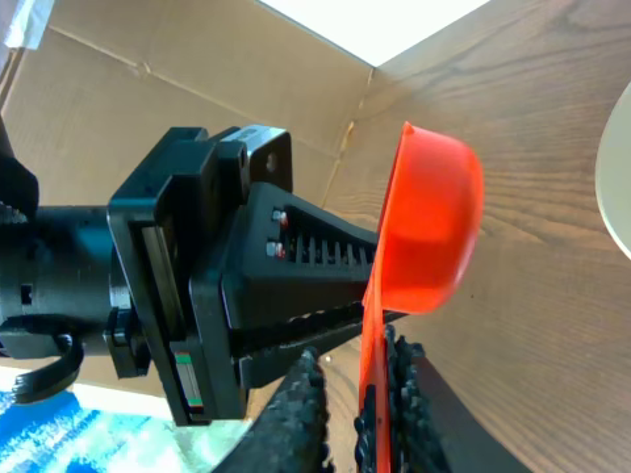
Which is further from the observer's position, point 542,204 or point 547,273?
point 542,204

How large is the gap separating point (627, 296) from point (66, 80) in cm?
86.5

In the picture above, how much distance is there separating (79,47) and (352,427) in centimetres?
76.3

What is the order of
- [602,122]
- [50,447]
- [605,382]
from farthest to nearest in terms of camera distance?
[50,447] → [602,122] → [605,382]

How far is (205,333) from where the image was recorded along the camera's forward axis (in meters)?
0.132

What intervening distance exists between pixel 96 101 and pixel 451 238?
0.821m

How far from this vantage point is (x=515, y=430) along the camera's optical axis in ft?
1.098

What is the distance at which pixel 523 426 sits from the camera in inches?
12.98

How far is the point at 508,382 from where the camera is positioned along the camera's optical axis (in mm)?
357

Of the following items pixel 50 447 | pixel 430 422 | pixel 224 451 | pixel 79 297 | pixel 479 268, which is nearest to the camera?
pixel 430 422

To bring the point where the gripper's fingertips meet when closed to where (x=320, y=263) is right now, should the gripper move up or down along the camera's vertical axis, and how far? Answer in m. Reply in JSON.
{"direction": "up", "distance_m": 0.025}

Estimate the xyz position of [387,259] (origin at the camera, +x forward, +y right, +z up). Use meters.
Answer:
(0.120, 0.021, -0.007)

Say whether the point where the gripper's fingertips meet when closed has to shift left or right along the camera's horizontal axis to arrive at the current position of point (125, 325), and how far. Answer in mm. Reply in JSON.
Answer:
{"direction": "left", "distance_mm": 66}

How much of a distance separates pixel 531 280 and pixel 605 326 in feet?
0.260

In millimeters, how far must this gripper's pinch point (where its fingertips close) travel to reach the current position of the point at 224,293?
48

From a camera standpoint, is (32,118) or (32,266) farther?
(32,118)

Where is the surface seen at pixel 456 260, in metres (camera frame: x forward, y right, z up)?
(0.120, 0.041, -0.007)

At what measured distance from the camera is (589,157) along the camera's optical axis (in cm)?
35.7

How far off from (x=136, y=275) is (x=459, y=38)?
2.177 feet

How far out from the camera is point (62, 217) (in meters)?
0.150

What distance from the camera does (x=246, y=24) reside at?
0.833m

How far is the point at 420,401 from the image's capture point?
0.221ft

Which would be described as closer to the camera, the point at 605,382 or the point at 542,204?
the point at 605,382

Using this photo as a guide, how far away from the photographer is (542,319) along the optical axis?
34.6 centimetres

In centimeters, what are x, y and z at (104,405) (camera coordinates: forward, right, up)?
(86.8, -41.4, -33.4)

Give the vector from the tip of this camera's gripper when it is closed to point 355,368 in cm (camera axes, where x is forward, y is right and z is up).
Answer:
(49.0, 5.0, -14.7)
